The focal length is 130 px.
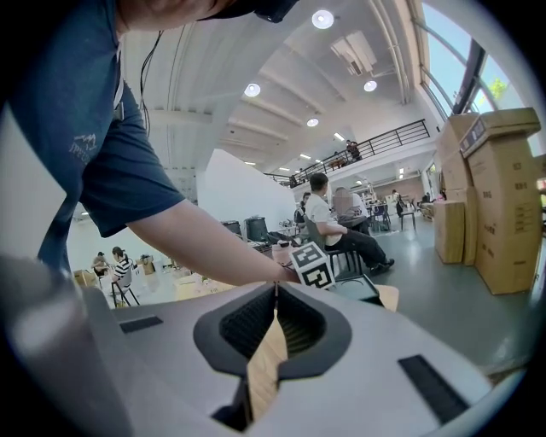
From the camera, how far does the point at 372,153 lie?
4.46 m

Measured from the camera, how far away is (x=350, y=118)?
15.364ft

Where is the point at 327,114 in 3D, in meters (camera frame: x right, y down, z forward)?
(2.568, -5.116, 5.113)

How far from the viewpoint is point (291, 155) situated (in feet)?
22.65

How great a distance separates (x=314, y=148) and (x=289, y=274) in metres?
8.10

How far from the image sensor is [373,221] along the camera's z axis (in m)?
3.29

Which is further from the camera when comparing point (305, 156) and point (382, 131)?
point (305, 156)

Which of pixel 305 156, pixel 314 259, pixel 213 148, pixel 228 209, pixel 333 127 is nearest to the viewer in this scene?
pixel 314 259

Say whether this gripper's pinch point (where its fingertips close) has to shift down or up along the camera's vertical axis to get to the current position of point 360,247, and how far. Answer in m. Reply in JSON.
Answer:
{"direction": "down", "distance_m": 0.239}

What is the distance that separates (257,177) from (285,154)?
11.797ft

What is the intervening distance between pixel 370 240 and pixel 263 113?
252.10 inches

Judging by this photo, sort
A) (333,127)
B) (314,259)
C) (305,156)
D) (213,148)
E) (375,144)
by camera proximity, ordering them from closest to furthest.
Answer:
(314,259) < (213,148) < (375,144) < (333,127) < (305,156)

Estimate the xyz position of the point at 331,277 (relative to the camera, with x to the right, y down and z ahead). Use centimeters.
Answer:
(11.0, 11.7, 22.8)

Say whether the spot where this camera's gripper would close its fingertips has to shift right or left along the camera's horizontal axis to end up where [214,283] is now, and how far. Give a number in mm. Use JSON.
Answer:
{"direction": "left", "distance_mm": 336}

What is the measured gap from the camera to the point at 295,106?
4.73 metres

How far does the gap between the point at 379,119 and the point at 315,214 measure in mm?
6138

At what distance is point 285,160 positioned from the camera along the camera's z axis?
7.11m

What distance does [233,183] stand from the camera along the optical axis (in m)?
3.63

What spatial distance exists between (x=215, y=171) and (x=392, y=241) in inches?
178.22

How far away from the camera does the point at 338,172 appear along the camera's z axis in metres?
5.49

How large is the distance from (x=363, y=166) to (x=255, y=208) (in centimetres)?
473.6

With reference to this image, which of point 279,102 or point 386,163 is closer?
point 386,163

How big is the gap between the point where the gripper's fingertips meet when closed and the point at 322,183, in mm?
1483

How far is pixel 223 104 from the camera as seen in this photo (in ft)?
4.26

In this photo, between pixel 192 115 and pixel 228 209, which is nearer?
pixel 192 115

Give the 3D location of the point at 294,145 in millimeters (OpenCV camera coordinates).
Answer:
(1103, -4108, 6680)

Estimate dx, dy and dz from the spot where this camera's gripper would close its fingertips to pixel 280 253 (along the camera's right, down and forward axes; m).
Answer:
(0.029, 0.101, 0.435)
